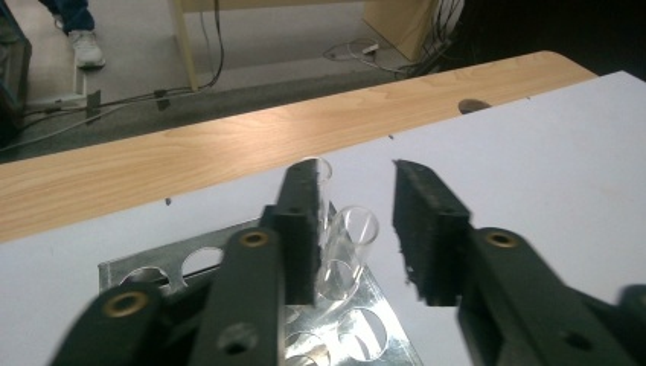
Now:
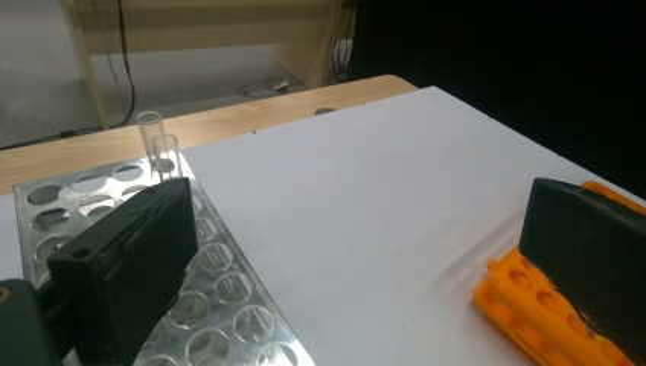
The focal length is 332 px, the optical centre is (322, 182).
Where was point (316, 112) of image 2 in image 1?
[460, 105]
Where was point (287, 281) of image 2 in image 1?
out of view
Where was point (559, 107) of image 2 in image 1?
out of view
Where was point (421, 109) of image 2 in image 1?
[612, 107]
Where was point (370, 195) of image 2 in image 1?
[571, 257]
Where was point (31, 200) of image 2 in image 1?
hidden
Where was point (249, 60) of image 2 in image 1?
[336, 18]
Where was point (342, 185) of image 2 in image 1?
[524, 233]
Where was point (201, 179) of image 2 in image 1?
[331, 209]
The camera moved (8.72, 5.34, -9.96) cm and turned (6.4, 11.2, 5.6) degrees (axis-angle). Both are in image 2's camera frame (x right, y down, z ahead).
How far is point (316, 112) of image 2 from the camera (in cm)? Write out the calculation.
Same point in image 1: (460, 105)
Lens distortion: small
Corrected for the turn = (460, 105) rotated by (-6.4, -11.2, -5.6) degrees = (381, 137)
Shift in x = 381 - 316 = 65 px
Pixels from centre = 381 - 322 = 59 px
Depth = (focal length · move right - pixels from centre · move ahead) / shift = (332 · 8.72 - 59 · (-9.96)) / 65 = (2895.04 - (-587.64)) / 65 = 3482.68 / 65 = 53.6 cm
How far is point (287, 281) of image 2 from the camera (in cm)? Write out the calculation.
Same point in image 1: out of view, so can't triangulate
Estimated depth ≈ 27.0 cm
